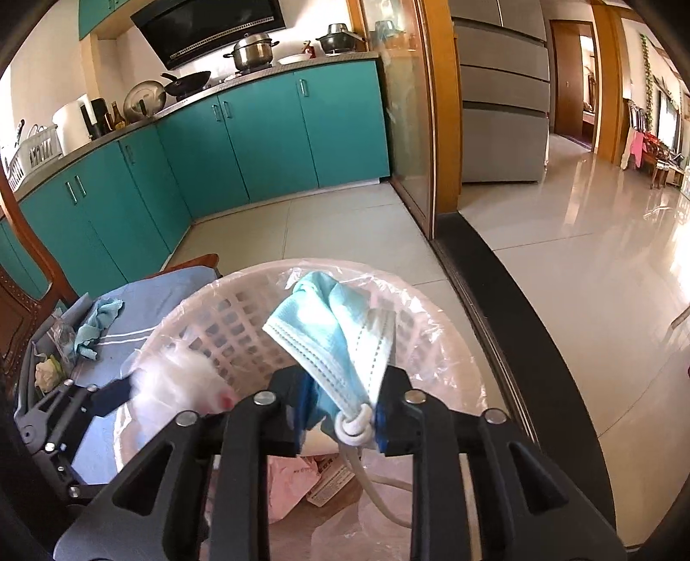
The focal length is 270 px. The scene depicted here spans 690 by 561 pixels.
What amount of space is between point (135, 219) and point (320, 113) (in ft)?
3.49

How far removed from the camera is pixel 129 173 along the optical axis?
870 millimetres

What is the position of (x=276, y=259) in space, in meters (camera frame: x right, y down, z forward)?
(-0.291, -0.090, 1.097)

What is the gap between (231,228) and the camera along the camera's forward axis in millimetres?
1375

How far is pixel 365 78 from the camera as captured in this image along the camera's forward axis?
1.07 metres

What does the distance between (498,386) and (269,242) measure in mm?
1085

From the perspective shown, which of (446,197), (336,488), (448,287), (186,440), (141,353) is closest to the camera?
(186,440)

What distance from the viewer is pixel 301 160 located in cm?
135.1

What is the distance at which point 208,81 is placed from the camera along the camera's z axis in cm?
120.0

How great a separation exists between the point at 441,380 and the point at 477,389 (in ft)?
0.11

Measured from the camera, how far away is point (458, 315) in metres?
0.76

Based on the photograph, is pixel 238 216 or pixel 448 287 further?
pixel 238 216

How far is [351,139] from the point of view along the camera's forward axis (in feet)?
4.28

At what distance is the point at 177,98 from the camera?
112.0 centimetres

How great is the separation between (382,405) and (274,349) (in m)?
0.23

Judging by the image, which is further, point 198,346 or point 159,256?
point 159,256

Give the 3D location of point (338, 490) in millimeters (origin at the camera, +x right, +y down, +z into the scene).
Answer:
(-7, 261, 255)

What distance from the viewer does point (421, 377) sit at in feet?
0.66

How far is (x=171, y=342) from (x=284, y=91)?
4.432ft

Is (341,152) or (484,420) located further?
(341,152)

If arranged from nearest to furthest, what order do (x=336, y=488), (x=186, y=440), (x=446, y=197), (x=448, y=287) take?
(x=186, y=440)
(x=336, y=488)
(x=448, y=287)
(x=446, y=197)

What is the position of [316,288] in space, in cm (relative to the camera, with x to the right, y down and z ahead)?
(-1.2, 0.4, 11.4)

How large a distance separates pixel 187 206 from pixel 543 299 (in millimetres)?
1882
